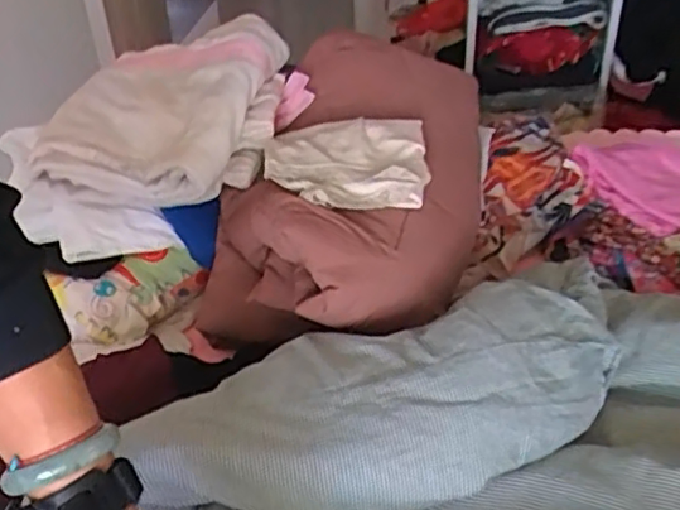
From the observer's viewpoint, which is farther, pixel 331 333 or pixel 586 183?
pixel 586 183

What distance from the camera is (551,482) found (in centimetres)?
60.7

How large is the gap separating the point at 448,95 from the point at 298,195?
0.27m

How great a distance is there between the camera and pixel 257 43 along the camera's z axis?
86.2cm

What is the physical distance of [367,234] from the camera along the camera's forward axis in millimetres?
711

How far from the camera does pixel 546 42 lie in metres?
1.73

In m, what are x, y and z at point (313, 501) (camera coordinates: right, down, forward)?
(-0.020, 0.187, 0.553)

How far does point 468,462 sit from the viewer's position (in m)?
0.57

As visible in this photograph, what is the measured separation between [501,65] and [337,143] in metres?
1.20

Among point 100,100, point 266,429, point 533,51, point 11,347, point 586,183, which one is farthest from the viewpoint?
point 533,51

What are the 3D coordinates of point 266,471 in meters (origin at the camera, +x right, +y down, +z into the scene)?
(-0.055, 0.162, 0.545)

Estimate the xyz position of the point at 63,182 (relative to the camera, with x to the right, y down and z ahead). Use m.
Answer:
(-0.312, -0.082, 0.812)

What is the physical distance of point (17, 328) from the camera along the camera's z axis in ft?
1.22

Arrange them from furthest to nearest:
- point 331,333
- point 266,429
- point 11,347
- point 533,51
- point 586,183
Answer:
point 533,51
point 586,183
point 331,333
point 266,429
point 11,347

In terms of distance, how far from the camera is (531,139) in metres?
1.03

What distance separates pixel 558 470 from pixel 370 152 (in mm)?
365

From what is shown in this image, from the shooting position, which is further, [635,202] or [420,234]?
[635,202]

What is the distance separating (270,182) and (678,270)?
0.47 meters

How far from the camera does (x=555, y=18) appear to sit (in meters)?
1.73

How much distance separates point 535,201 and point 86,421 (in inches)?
27.41

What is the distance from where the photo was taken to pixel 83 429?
0.38 metres

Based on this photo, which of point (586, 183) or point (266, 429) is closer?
point (266, 429)

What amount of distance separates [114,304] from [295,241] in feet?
0.84
